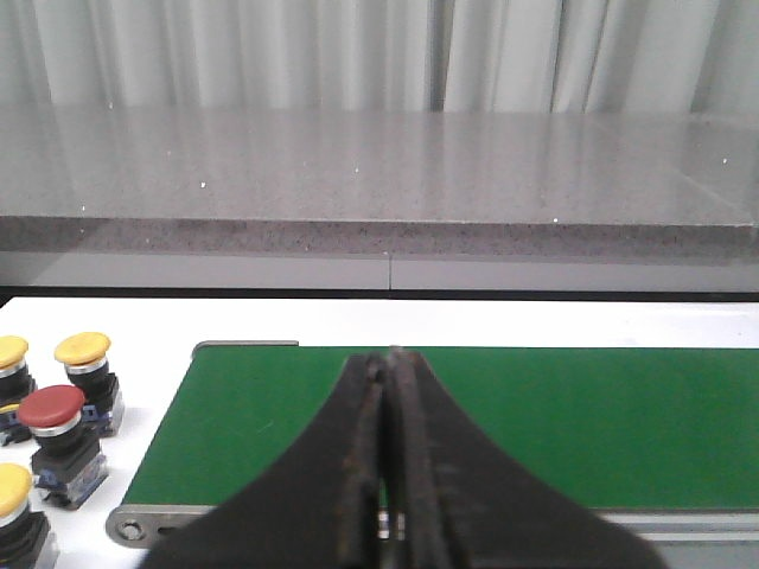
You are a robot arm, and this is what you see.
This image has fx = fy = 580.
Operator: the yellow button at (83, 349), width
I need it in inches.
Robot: It measures about 1.4 in.
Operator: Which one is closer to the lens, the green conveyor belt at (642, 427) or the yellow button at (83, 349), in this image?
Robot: The green conveyor belt, it seems.
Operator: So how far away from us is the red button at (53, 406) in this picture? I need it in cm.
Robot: 36.6 cm.
